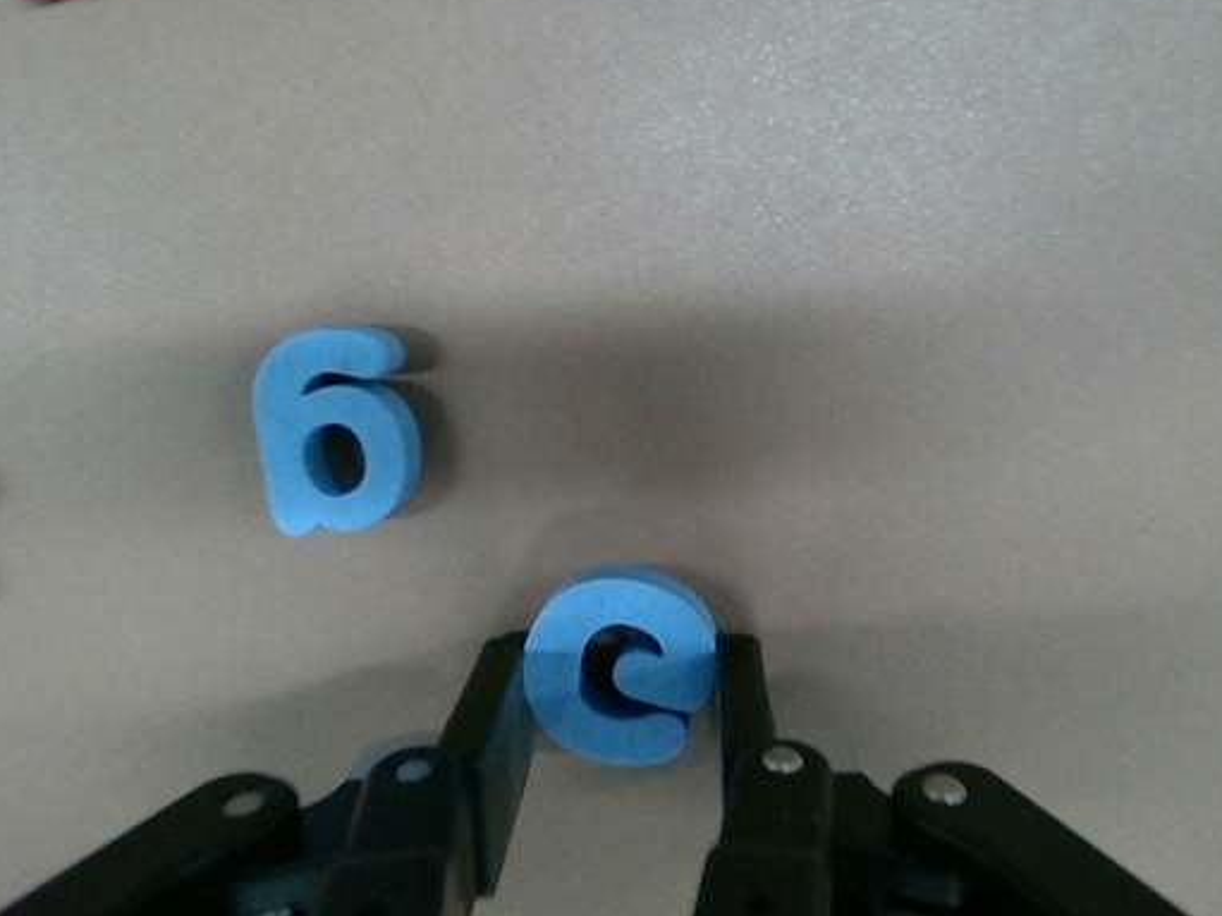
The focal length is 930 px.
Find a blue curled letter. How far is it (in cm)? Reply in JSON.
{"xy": [625, 723], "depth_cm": 14.6}
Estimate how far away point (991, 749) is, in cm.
15.6
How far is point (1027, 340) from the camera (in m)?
0.149
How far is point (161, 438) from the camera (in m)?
0.154
